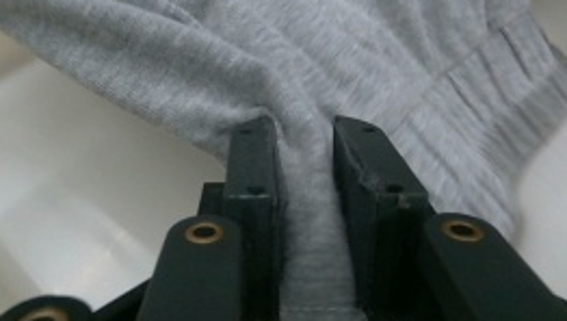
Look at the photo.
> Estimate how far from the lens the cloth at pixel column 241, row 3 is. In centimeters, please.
13.3
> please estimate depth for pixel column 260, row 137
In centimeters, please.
9.7
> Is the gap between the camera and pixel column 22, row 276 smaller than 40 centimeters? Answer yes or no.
Yes
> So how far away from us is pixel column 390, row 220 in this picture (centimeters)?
7.7
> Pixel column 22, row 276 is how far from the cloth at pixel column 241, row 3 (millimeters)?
119
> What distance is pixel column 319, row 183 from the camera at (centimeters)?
9.9
